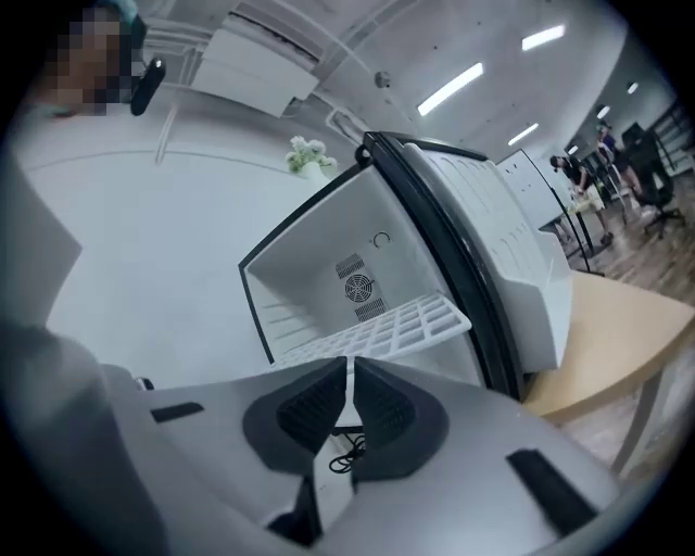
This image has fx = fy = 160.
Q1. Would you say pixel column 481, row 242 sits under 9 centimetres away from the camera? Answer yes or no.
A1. no

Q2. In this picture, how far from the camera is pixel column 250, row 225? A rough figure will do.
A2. approximately 73 centimetres

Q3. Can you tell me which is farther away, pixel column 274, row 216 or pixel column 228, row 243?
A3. pixel column 274, row 216

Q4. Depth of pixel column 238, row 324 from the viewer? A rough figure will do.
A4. approximately 51 centimetres

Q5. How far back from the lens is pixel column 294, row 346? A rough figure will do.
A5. approximately 39 centimetres

